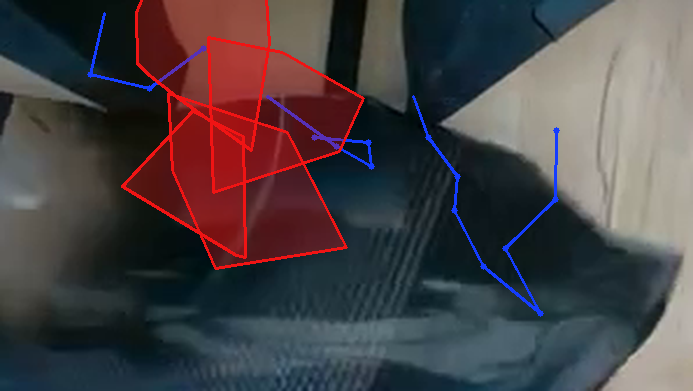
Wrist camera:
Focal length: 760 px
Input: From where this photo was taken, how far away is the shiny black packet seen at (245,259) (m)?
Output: The image puts the shiny black packet seen at (245,259) at a depth of 0.102 m.
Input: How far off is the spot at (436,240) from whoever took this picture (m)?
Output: The spot at (436,240) sits 0.104 m from the camera.
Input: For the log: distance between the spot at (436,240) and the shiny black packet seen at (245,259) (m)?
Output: The 3D distance between the spot at (436,240) and the shiny black packet seen at (245,259) comes to 0.026 m.
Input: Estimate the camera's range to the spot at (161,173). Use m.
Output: The distance between the camera and the spot at (161,173) comes out to 0.104 m.
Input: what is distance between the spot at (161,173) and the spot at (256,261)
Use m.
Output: In the real scene, the spot at (161,173) and the spot at (256,261) are separated by 0.018 m, point to point.
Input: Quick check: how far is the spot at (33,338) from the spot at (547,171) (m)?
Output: The distance separating the spot at (33,338) and the spot at (547,171) is roughly 0.077 m.
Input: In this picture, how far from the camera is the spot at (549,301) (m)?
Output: The range from the camera to the spot at (549,301) is 0.103 m.
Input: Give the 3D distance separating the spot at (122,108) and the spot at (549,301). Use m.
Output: The actual distance between the spot at (122,108) and the spot at (549,301) is close to 0.062 m.
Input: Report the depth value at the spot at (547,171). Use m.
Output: The depth at the spot at (547,171) is 0.114 m.
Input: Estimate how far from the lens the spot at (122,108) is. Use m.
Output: The distance between the lens and the spot at (122,108) is 0.094 m.
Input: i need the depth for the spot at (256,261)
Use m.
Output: The estimated depth of the spot at (256,261) from the camera is 0.102 m.
